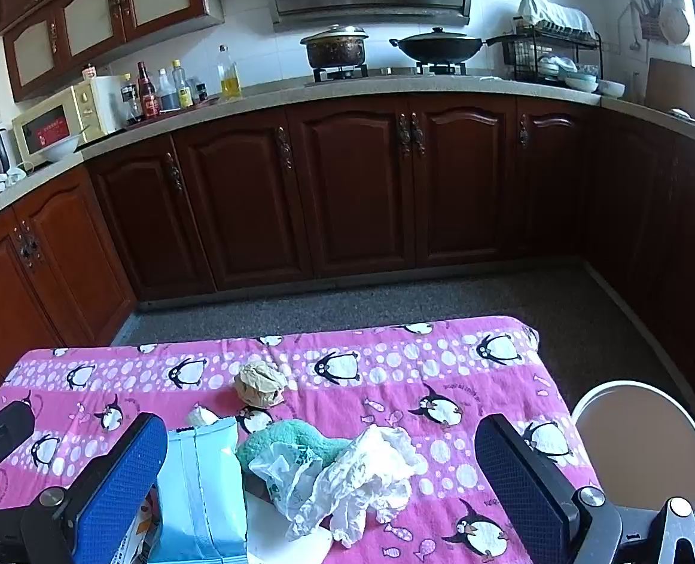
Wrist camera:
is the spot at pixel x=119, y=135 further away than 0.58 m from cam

Yes

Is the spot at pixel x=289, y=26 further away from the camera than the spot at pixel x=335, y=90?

Yes

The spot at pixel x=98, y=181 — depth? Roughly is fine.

Around 1.14 m

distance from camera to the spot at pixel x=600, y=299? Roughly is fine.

Around 1.28 m

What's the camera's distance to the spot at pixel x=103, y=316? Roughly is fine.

Around 1.19 m

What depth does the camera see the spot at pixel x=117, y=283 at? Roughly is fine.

Around 1.29 m

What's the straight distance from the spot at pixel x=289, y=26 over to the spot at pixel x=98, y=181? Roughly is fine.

Around 1.06 m

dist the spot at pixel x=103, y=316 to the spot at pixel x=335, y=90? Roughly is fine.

Around 1.16 m

